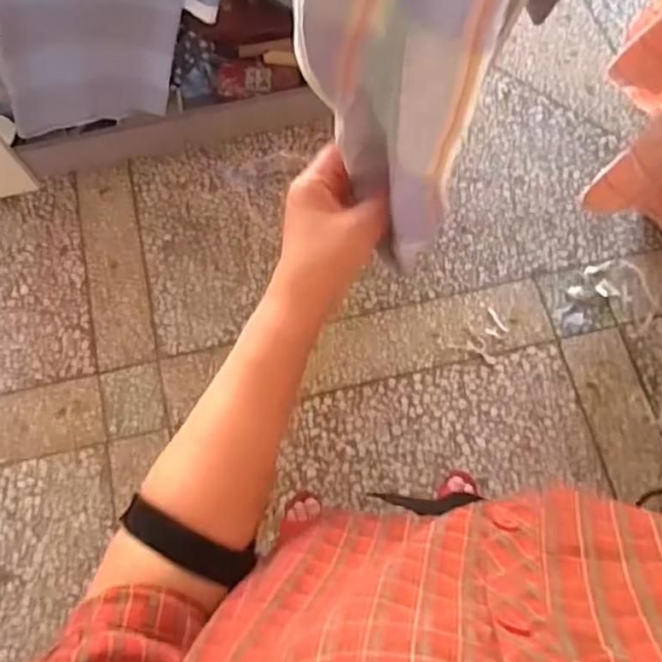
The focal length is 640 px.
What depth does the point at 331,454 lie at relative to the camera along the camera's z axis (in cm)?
140.8

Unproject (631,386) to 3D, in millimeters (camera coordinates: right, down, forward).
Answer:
(630, 101, 1500)

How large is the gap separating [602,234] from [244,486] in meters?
1.38

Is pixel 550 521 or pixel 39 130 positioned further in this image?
pixel 39 130

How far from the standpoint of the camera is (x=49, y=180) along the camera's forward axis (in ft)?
4.74

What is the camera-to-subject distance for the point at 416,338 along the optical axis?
4.812 feet

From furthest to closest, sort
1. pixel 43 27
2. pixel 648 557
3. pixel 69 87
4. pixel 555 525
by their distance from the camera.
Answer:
pixel 69 87
pixel 43 27
pixel 555 525
pixel 648 557

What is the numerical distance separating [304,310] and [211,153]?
3.894ft

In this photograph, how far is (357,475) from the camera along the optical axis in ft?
4.61

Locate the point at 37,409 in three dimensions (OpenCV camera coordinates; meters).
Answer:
(-0.638, 0.166, 1.374)

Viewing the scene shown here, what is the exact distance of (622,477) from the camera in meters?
1.45

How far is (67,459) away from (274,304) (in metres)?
1.11

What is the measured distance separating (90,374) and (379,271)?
68.2 centimetres

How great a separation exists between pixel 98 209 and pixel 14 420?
19.83 inches

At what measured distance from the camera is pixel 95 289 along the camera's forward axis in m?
1.43

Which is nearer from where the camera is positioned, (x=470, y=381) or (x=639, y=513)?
(x=639, y=513)

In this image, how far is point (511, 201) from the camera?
1560 mm

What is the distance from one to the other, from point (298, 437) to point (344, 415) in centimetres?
10.9

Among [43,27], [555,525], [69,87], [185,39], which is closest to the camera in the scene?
[555,525]

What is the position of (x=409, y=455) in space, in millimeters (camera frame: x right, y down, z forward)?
(151, 244, 1420)

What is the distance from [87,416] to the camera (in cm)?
137.8

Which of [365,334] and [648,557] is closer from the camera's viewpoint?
[648,557]

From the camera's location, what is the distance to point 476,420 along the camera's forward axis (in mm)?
1451
